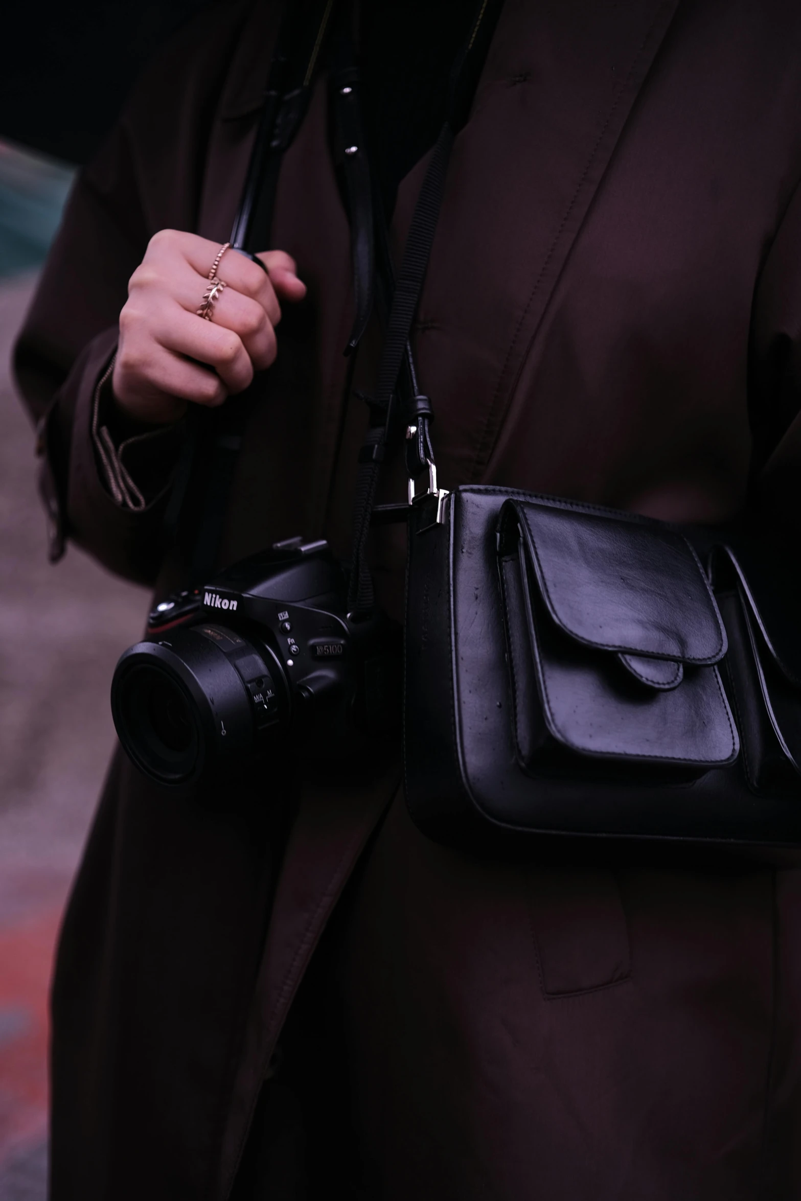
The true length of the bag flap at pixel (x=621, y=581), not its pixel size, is 12.3 centimeters.
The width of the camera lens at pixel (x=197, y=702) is 7.6 centimeters.
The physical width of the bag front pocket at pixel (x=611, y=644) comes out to 10.1 centimeters.
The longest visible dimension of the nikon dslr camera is 15.0 centimeters.
